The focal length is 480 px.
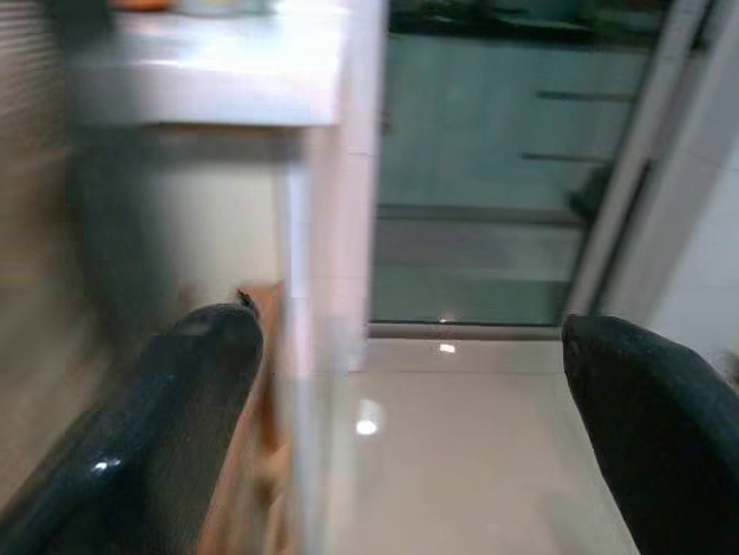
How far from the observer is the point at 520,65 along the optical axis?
94.2 cm

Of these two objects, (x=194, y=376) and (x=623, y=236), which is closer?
(x=194, y=376)

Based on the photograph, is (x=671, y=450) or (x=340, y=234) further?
(x=340, y=234)

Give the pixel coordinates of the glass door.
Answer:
(509, 196)

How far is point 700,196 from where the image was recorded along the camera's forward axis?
2.988ft

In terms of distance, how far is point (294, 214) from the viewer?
15.44 inches

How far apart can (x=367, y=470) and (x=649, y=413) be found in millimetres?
900

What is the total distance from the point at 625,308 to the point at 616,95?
1.570ft

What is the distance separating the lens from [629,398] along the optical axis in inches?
2.98

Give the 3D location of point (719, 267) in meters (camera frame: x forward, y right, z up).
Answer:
(0.963, 0.704, 0.020)

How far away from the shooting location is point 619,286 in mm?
1135

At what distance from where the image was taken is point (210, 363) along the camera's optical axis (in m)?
0.077

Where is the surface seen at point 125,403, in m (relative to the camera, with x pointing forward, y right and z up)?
(0.064, -0.033, -0.017)

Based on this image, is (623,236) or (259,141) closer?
(259,141)

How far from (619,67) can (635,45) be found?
4.6 centimetres

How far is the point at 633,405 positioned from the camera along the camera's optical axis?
0.245 feet

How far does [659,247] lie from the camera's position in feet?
3.313

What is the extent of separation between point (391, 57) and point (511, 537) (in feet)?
2.920
